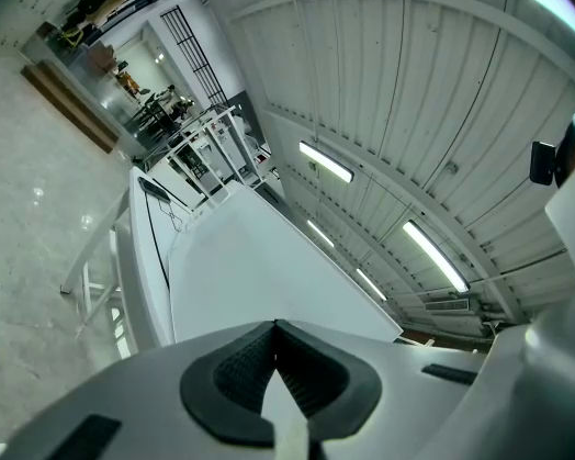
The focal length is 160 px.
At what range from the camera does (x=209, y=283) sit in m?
0.21

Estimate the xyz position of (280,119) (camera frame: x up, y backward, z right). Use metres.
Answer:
(2.197, -2.981, -0.104)

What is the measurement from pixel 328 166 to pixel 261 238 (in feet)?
8.59

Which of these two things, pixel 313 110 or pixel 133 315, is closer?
pixel 133 315

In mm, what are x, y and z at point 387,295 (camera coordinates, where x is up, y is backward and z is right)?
(-1716, -3954, 2726)

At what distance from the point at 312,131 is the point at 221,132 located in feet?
5.09

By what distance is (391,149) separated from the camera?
182.9 centimetres

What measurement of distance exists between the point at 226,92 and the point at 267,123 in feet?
3.82

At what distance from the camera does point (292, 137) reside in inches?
127.59

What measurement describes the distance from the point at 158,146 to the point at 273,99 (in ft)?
7.86

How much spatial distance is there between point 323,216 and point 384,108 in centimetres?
308.6

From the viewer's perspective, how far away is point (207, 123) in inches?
87.64

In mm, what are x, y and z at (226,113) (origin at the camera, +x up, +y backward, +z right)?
(1929, -2324, -950)

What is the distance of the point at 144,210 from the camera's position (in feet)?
1.13

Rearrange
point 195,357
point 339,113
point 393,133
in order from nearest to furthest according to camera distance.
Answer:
point 195,357
point 393,133
point 339,113

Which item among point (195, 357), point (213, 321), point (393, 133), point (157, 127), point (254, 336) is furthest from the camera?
point (157, 127)

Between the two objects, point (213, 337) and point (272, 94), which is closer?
point (213, 337)

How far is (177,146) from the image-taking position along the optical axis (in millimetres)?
2160

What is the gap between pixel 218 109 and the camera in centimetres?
239.5

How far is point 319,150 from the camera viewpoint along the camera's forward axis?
8.364 ft

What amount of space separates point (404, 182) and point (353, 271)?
312.9 centimetres

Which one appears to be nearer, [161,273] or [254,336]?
[254,336]

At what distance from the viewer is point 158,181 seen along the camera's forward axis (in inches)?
25.81
